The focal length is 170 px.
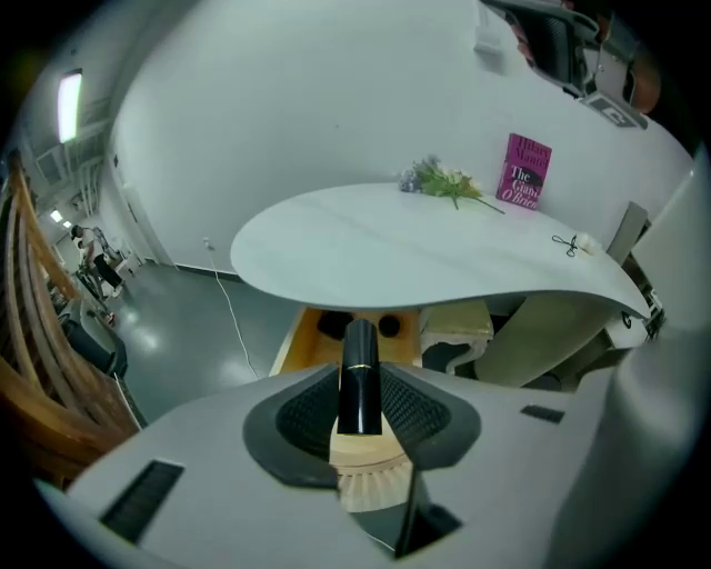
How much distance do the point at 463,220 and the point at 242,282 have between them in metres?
1.558

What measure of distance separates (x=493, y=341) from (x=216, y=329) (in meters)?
1.653

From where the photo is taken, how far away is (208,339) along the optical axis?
0.903 metres

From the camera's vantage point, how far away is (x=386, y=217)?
0.300m

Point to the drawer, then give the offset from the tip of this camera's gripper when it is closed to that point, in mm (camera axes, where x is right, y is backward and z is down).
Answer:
(291,338), offset (-116, -155, 39)

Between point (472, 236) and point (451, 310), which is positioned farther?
point (451, 310)

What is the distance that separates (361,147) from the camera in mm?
510

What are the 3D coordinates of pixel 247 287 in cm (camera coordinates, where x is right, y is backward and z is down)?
(-89.7, -124.5, 3.0)

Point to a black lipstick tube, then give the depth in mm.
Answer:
(360,375), 108 mm

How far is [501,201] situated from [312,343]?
2.412ft

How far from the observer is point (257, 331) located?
3.119 feet

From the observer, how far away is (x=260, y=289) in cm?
17.0

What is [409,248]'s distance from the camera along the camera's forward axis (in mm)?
214

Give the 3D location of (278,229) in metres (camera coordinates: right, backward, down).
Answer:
(-0.144, -0.287, -0.101)

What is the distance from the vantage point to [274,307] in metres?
1.089

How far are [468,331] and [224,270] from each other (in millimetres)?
1731

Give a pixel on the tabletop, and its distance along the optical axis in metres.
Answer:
[367, 256], 0.206 metres

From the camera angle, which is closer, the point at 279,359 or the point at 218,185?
the point at 279,359

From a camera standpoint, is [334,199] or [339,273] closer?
[339,273]

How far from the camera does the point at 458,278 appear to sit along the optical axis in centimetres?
16.6
